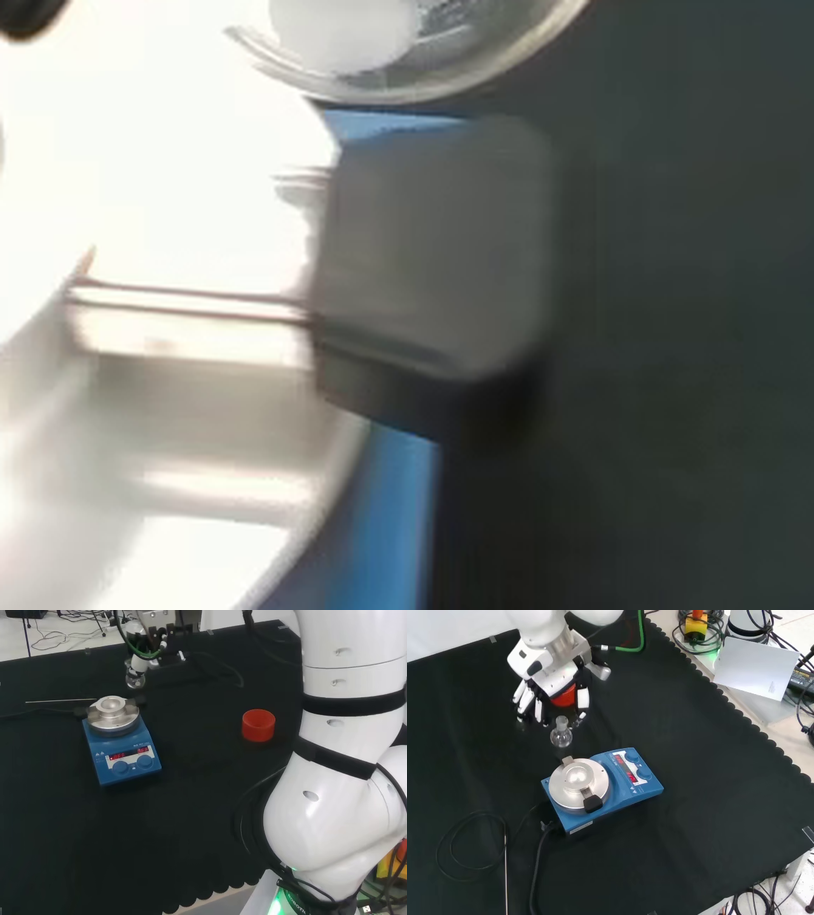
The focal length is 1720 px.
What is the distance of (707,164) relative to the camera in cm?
37.2

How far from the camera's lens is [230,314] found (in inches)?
8.28

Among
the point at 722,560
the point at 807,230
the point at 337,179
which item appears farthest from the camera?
the point at 807,230

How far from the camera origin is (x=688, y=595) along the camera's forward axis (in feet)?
1.03

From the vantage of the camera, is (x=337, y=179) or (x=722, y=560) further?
(x=722, y=560)

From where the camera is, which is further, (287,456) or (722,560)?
(722,560)

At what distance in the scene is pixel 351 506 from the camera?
234 millimetres

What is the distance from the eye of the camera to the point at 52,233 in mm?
211

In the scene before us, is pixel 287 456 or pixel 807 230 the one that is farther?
pixel 807 230

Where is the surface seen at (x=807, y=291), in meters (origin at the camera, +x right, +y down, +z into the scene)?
(0.081, -0.003, 0.354)

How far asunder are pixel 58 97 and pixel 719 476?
0.16 metres

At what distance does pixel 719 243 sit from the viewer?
0.36 m

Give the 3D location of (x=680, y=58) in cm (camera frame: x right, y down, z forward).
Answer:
(6.1, -5.6, 39.0)

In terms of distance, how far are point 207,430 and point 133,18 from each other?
0.202 ft

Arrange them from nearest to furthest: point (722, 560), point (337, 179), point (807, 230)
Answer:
point (337, 179)
point (722, 560)
point (807, 230)

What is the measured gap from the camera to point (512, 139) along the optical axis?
22.0 cm

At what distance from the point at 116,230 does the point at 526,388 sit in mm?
56

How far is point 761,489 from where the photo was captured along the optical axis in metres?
0.33

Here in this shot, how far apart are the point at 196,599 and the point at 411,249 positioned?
52mm

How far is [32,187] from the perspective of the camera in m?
0.21

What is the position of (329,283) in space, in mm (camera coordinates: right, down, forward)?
(-9, -3, 206)

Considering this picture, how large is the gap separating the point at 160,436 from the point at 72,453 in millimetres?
12

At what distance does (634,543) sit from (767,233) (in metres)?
0.08
